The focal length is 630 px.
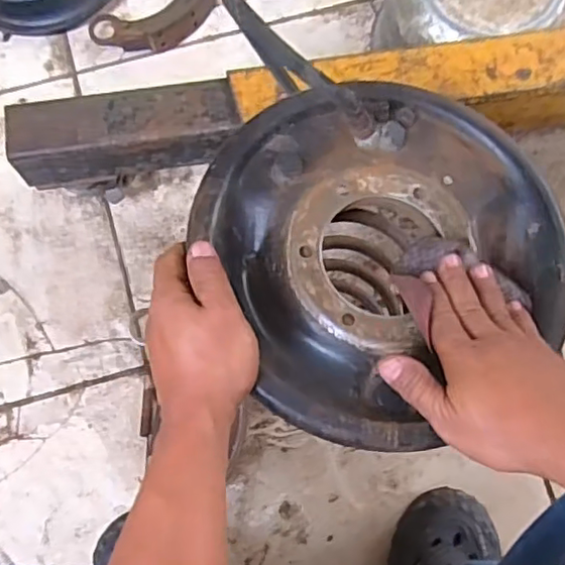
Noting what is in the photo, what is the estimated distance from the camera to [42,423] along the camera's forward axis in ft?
2.36

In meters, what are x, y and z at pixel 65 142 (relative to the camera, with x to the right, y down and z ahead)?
(-0.214, -0.134, 0.643)

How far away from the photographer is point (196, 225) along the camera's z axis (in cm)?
43.9

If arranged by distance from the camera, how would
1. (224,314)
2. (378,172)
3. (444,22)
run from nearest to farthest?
(224,314), (378,172), (444,22)

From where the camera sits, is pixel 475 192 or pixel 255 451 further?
pixel 255 451

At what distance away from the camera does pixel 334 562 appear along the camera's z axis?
2.189 feet

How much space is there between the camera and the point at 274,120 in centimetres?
47.4

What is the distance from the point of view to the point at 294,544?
67.4cm

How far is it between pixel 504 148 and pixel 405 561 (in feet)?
1.36

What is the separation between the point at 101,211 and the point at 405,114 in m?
0.44

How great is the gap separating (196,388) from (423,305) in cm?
15.9

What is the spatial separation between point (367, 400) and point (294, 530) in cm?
32.1

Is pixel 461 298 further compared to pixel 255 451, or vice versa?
pixel 255 451

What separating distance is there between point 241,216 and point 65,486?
0.42m

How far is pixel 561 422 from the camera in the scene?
32.9 cm

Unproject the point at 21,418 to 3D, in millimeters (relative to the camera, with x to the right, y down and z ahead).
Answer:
(-305, 161, 723)

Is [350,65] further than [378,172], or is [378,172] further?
[350,65]

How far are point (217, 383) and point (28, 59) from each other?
662 mm

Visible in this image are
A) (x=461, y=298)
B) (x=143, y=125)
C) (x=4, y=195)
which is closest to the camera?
(x=461, y=298)

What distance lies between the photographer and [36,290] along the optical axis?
77.1 cm

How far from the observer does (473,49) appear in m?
0.67

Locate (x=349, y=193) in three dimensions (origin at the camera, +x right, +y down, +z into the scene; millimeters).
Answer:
(49, -62, 471)

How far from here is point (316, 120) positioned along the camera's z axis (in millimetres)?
494
